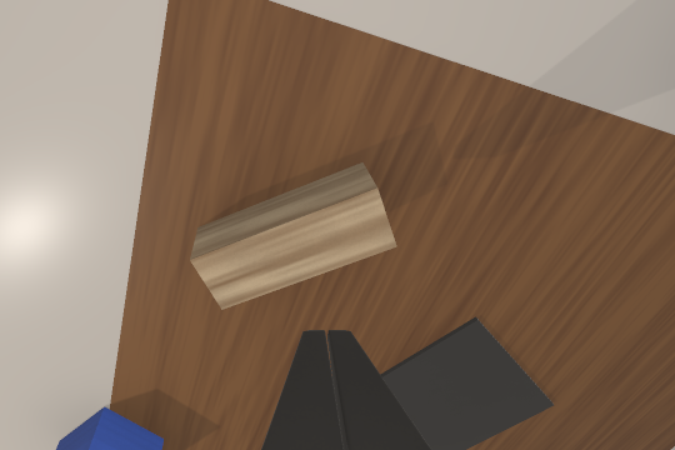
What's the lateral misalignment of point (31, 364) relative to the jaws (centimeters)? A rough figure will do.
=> Left by 14 centimeters.
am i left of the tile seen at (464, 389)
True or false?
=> True.
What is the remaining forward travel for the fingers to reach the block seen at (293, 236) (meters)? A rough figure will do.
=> Approx. 0.03 meters.
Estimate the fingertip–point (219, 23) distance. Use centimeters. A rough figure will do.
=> Approx. 11 centimeters.
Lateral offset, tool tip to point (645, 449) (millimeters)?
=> Right by 228 millimeters.
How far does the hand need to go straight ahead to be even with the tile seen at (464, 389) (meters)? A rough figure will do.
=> Approx. 0.06 meters.
